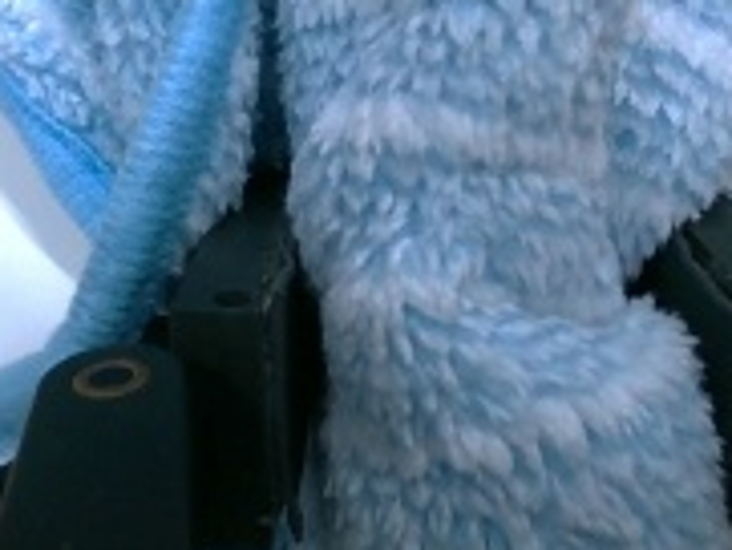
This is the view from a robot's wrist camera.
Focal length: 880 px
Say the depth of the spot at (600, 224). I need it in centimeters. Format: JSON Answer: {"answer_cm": 7.7}
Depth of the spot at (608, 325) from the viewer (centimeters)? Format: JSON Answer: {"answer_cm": 7.5}
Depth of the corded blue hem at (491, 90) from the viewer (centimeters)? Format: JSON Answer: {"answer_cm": 7.2}
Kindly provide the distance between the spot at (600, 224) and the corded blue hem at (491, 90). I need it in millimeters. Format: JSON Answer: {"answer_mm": 16}
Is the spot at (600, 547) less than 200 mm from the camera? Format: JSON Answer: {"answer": true}
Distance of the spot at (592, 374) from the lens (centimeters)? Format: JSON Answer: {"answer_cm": 6.9}
